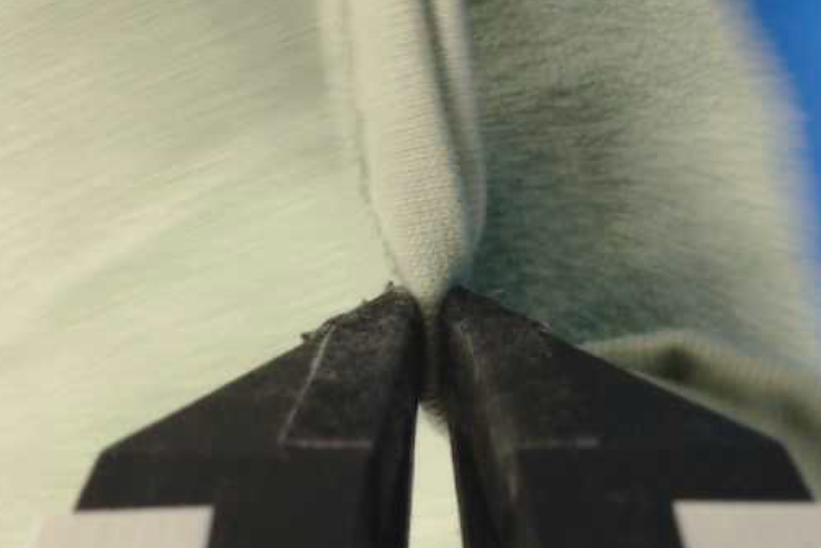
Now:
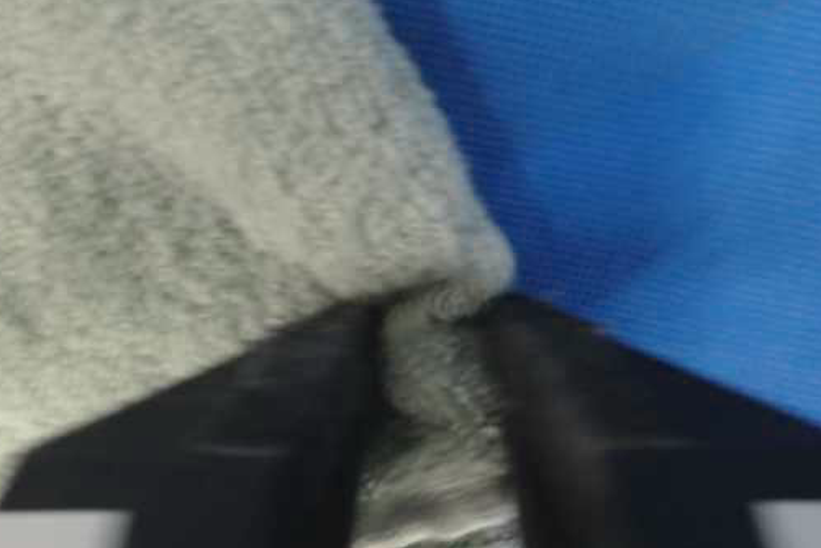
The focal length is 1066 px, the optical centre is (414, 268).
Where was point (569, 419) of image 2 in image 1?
on the gripper
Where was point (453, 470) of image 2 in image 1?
out of view
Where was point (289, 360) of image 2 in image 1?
on the gripper
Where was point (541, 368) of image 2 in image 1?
on the gripper
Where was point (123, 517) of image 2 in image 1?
on the gripper
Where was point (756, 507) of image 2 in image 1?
on the gripper
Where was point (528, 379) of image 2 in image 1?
on the gripper
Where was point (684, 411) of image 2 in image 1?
on the gripper
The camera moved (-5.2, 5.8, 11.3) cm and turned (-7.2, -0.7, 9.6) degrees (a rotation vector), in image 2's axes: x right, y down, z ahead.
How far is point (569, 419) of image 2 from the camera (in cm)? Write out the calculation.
In image 1: it moves with the camera, so can't triangulate
Depth ≈ 10.2 cm
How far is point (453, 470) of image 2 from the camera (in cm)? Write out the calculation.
In image 1: out of view, so can't triangulate
Depth ≈ 13.7 cm
